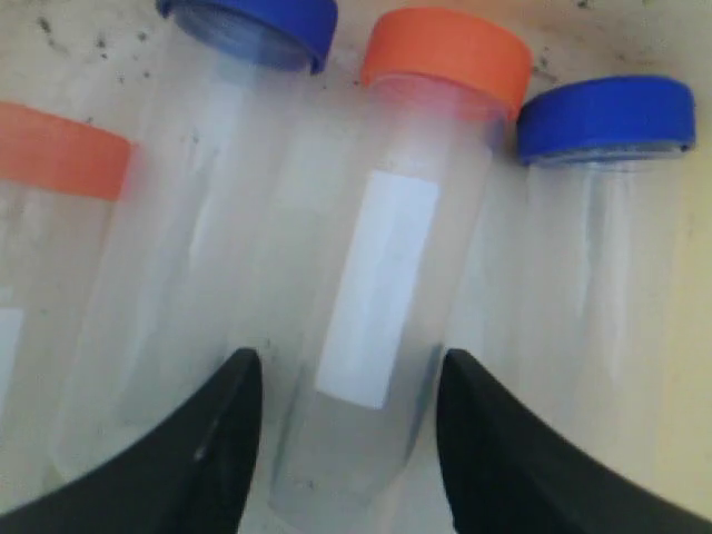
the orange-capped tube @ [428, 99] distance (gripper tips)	6 centimetres.
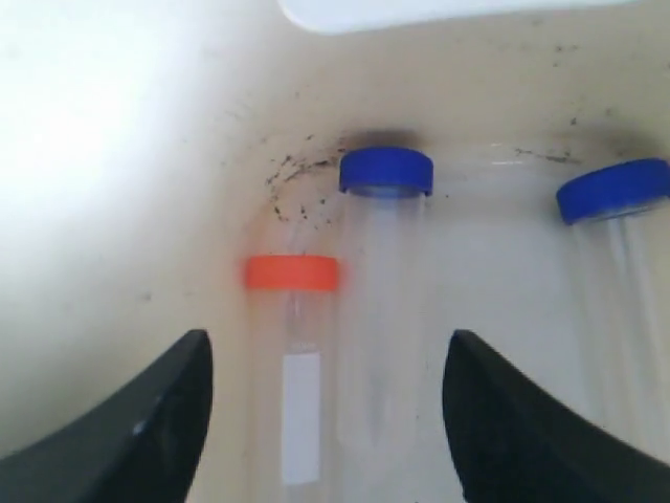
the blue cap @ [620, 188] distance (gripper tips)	12 centimetres.
